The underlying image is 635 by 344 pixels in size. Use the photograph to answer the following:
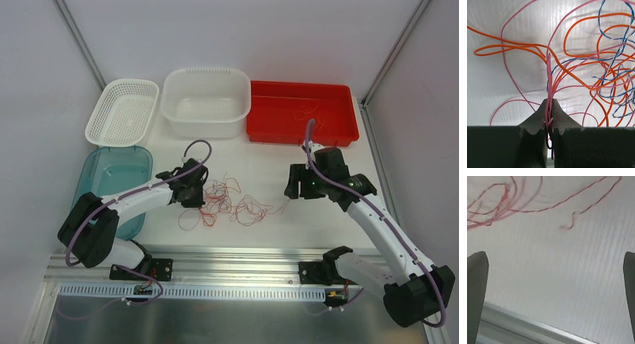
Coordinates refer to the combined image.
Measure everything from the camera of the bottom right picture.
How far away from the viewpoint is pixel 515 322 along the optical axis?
349 millimetres

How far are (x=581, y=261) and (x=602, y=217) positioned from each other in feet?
0.152

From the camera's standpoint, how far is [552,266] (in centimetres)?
31.4

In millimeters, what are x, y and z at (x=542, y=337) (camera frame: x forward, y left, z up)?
(345, 8, -76)

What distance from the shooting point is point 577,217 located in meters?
0.290

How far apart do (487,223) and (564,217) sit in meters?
0.077

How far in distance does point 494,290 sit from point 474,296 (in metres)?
0.217

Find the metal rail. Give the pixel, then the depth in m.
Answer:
(538,343), 0.349 m

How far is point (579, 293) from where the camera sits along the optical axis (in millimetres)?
315

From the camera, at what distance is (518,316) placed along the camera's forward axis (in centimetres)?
34.5

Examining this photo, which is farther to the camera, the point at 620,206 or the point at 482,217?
the point at 482,217

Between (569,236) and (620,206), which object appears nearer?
(620,206)

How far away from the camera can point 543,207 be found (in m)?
0.297

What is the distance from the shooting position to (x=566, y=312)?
1.072 feet

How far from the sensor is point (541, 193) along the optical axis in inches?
11.53

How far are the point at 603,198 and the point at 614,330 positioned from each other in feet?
0.407

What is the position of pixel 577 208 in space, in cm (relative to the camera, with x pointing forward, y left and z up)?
(28.7, -2.3, 4.5)
